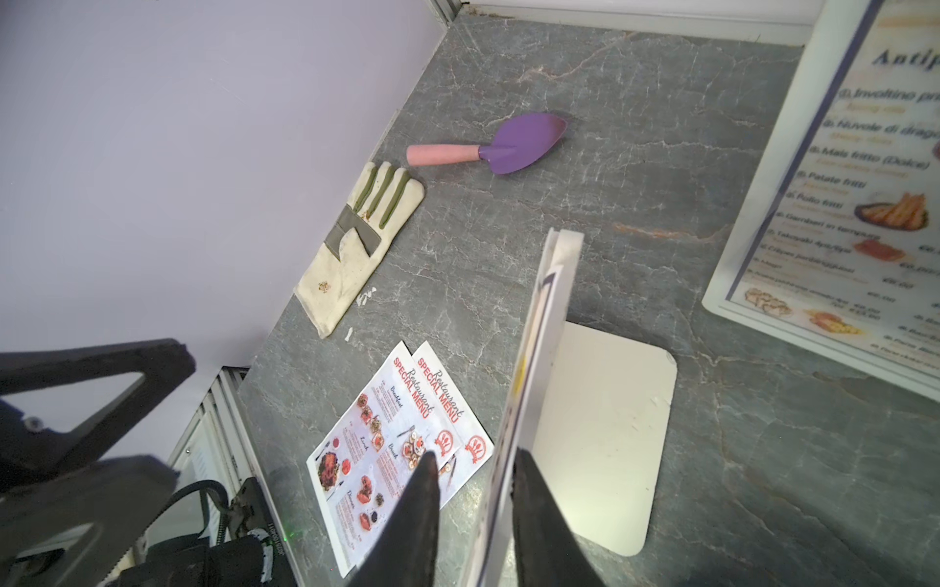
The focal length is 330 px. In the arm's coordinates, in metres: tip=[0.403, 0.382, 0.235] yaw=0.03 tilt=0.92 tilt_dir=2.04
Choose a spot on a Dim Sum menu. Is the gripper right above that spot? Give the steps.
Dim Sum menu: at (840, 270)
Going straight down, the gripper lands at: (599, 434)
Gap right in the picture ≈ 0.141 m
Gap up in the picture ≈ 0.082 m
Picture right, in the arm's axes = (cos(yaw), sin(yaw)) = (cos(0.03), sin(0.03)) = (1.000, 0.030)
Picture up, in the arm's axes = (-sin(yaw), cos(yaw)) = (-0.030, 1.000)
Move = gap right × picture right + gap up × picture up = 0.141 × (1.000, 0.030) + 0.082 × (-0.030, 1.000) = (0.139, 0.086) m
Target = tip + move = (0.403, 0.382) + (0.139, 0.086) = (0.542, 0.468) m
Distance to move = √(0.139² + 0.086²) = 0.163 m
Lined up (within 0.02 m)? 0.163 ≥ 0.02, so no
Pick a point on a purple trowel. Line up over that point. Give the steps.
Purple trowel: at (527, 135)
Going straight down, the gripper lands at: (599, 434)
Gap right in the picture ≈ -0.045 m
Gap up in the picture ≈ 0.298 m
Picture right, in the arm's axes = (cos(yaw), sin(yaw)) = (cos(0.03), sin(0.03)) = (1.000, 0.030)
Picture up, in the arm's axes = (-sin(yaw), cos(yaw)) = (-0.030, 1.000)
Move = gap right × picture right + gap up × picture up = -0.045 × (1.000, 0.030) + 0.298 × (-0.030, 1.000) = (-0.054, 0.297) m
Target = tip + move = (0.403, 0.382) + (-0.054, 0.297) = (0.349, 0.679) m
Distance to move = √((-0.054)² + 0.297²) = 0.302 m
Lined up before the move (within 0.02 m)? 0.302 ≥ 0.02, so no
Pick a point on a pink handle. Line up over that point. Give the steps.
Pink handle: at (422, 153)
Going straight down, the gripper lands at: (599, 434)
Gap right in the picture ≈ -0.179 m
Gap up in the picture ≈ 0.312 m
Picture right, in the arm's axes = (cos(yaw), sin(yaw)) = (cos(0.03), sin(0.03)) = (1.000, 0.030)
Picture up, in the arm's axes = (-sin(yaw), cos(yaw)) = (-0.030, 1.000)
Move = gap right × picture right + gap up × picture up = -0.179 × (1.000, 0.030) + 0.312 × (-0.030, 1.000) = (-0.188, 0.307) m
Target = tip + move = (0.403, 0.382) + (-0.188, 0.307) = (0.215, 0.689) m
Distance to move = √((-0.188)² + 0.307²) = 0.360 m
Lined up before the move (within 0.02 m)? 0.360 ≥ 0.02, so no
